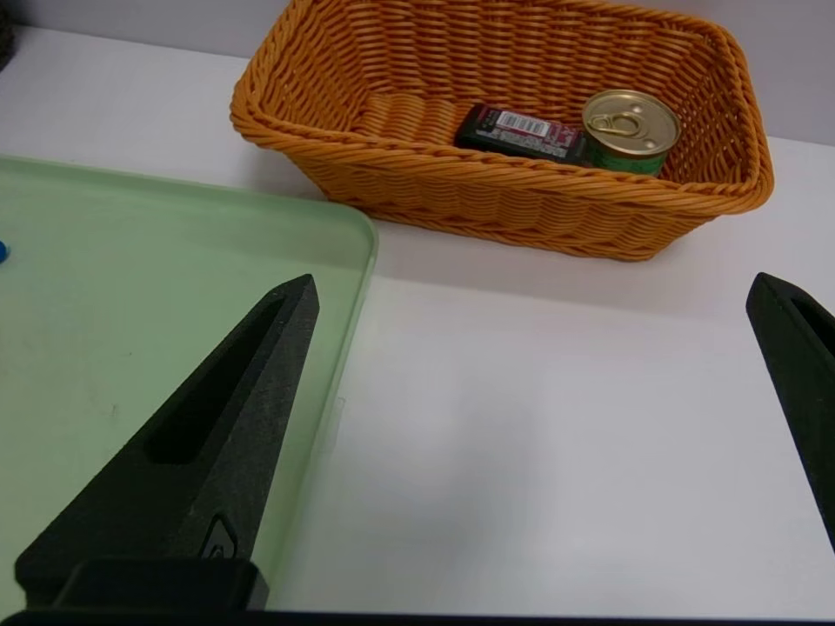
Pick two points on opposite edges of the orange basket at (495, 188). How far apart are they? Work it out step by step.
True size ≈ 29.3 cm
Edges: (245, 72), (771, 157)
Apparent size = √((771 − 245)² + (157 − 72)²) = 533 px
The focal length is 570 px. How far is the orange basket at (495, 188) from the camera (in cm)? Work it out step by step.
Distance = focal length × true size / apparent size = 570 × 29.3 / 533 = 31.3 cm
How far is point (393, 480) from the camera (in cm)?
27.5
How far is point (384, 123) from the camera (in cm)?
41.0
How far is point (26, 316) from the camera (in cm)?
30.6
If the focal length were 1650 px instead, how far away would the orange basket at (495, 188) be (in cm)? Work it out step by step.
Distance = focal length × true size / apparent size = 1650 × 29.3 / 533 = 90.7 cm
